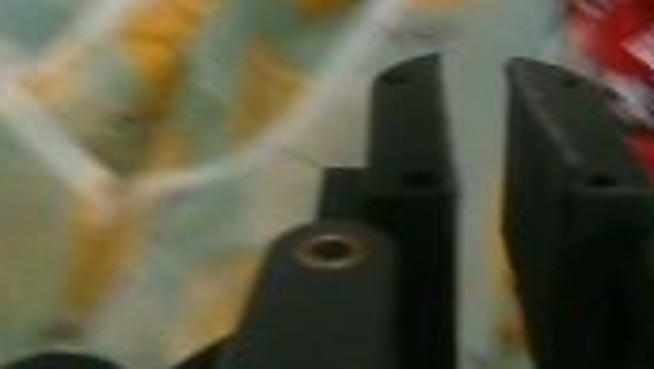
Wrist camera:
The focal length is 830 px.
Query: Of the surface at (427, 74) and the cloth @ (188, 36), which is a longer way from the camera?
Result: It's the cloth @ (188, 36).
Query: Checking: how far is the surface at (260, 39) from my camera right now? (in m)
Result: Maybe 0.196 metres.
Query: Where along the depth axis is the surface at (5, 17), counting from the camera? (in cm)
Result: It's 20.5 centimetres away.
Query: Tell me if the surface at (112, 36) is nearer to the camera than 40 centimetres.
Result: yes
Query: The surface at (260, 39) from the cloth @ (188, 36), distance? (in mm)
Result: It's about 17 millimetres.
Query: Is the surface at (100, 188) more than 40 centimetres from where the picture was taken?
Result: no
